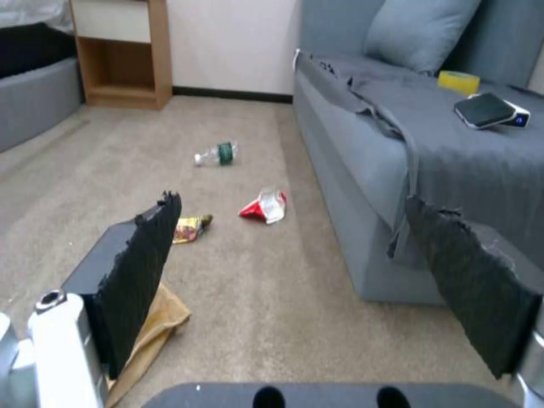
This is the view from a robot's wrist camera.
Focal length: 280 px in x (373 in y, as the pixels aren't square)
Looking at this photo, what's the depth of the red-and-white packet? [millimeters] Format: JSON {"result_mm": 850}
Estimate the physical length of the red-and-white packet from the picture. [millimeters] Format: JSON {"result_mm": 126}
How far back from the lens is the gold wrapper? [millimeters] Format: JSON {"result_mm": 769}
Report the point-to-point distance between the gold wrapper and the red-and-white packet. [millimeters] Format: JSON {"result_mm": 226}
